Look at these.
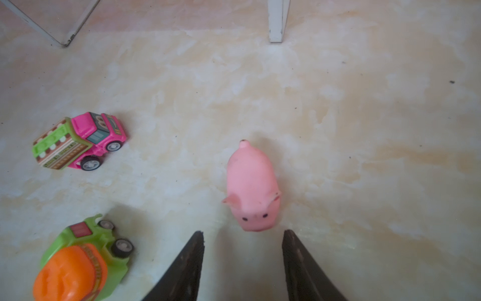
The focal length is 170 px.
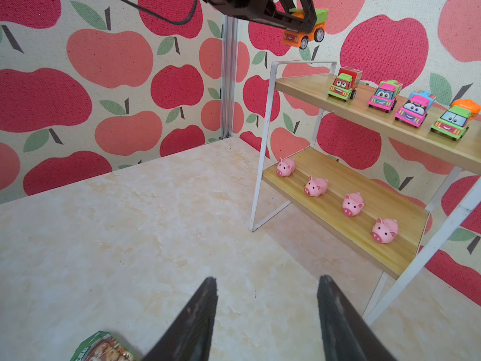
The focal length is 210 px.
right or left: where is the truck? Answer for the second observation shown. right
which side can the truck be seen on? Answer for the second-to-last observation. left
